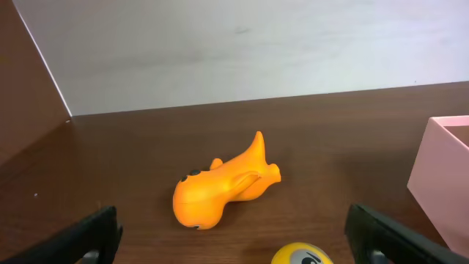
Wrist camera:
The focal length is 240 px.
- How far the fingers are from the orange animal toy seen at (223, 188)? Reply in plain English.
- 18.5 centimetres from the fingertips.
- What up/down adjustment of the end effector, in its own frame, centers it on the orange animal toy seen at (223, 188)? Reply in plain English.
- The gripper should go 10.8 centimetres down.
